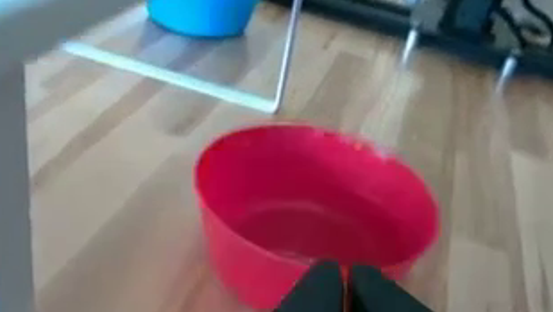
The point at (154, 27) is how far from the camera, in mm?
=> Approximately 558 millimetres
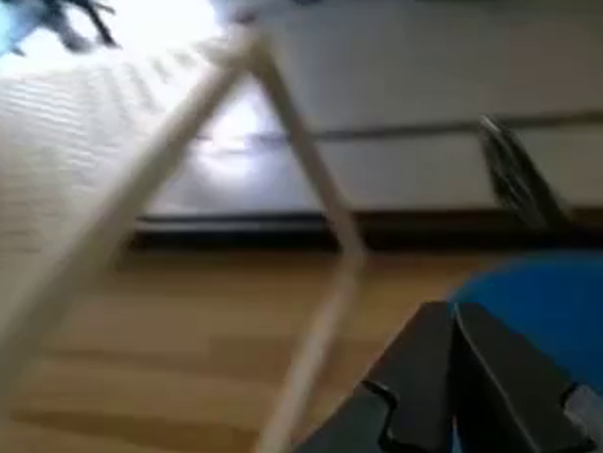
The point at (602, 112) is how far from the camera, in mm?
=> Approximately 1665 millimetres
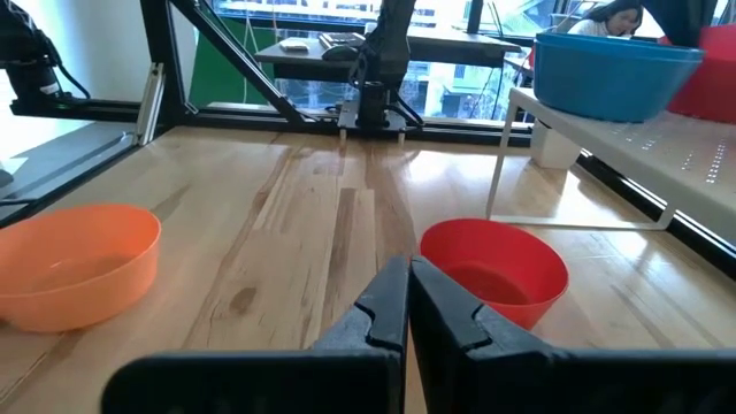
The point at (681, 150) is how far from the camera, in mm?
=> Approximately 228 millimetres
